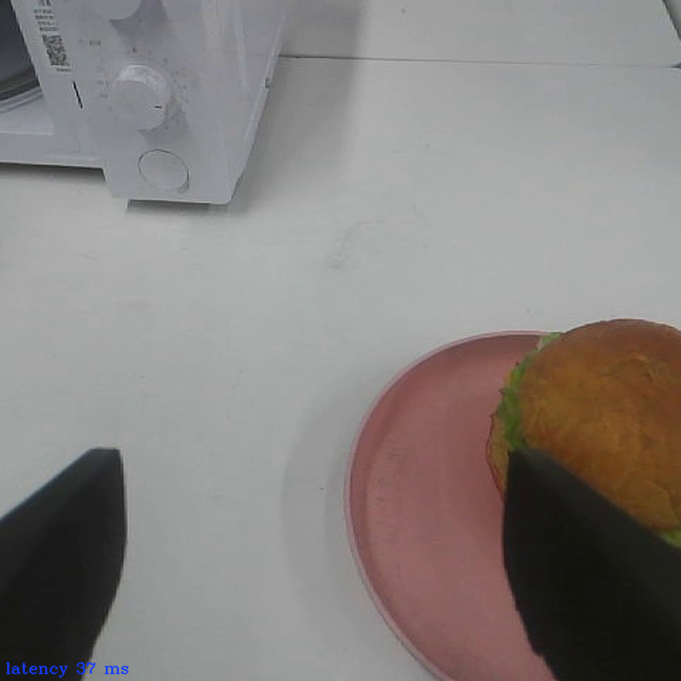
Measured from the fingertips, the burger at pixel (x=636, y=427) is 22.7 cm away.
